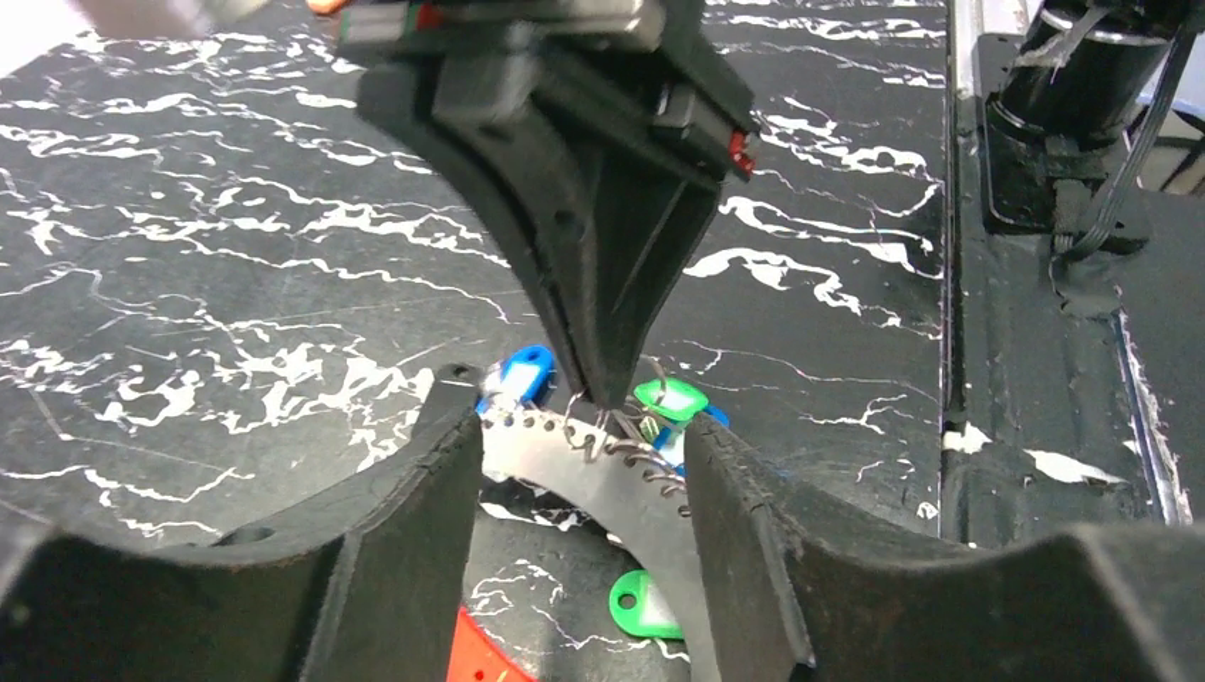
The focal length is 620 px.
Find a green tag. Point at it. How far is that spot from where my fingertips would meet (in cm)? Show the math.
Where the fingertips would meet: pixel (581, 420), depth ≈ 14.9 cm
Green tag: pixel (641, 614), depth ≈ 20.0 cm
Ahead = object depth - fingertip depth = 20.0 - 14.9 = 5.1 cm
Right of the fingertips ≈ 1.9 cm
Down from the fingertips ≈ 7.0 cm
Total distance = √(ahead² + right² + down²) = √(5.1² + 1.9² + 7.0²) = 8.9 cm
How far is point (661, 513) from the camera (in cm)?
19.6
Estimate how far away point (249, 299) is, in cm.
31.1
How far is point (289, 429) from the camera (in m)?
0.260
